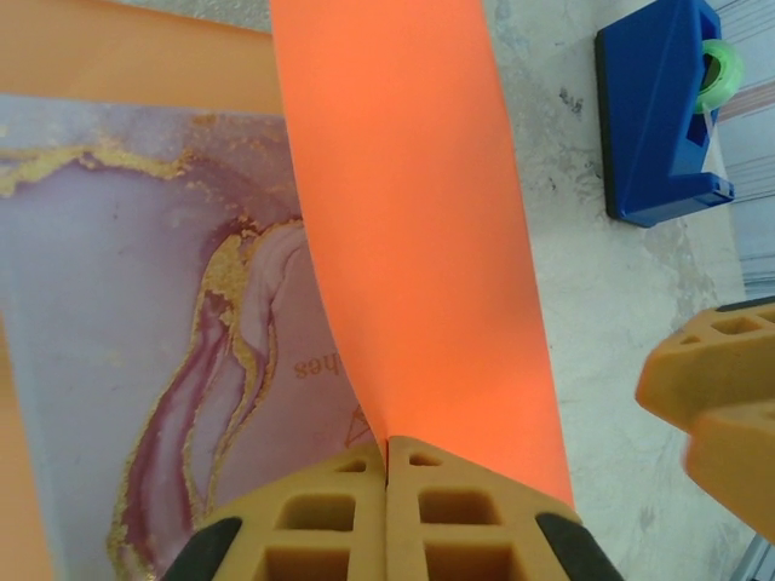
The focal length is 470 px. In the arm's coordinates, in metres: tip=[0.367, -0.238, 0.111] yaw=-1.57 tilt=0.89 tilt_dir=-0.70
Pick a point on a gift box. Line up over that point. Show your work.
Gift box: at (170, 315)
Where the gripper would land: (223, 422)
Error right in the image: about -0.020 m
Error up in the image: about 0.035 m
Image right, in the arm's axes = (cos(yaw), sin(yaw)) = (cos(-1.57), sin(-1.57)) = (0.001, -1.000)
Image up, in the arm's axes = (-sin(yaw), cos(yaw)) = (1.000, 0.001)
Move = error right * image right + error up * image up = -0.020 * (0.001, -1.000) + 0.035 * (1.000, 0.001) = (0.035, 0.020) m
Target = tip + move = (0.367, -0.238) + (0.035, 0.020) = (0.402, -0.218) m
Distance to move = sqrt(0.035^2 + 0.020^2) = 0.040 m
Lined up before the move (within 0.02 m)? 0.040 >= 0.02, so no
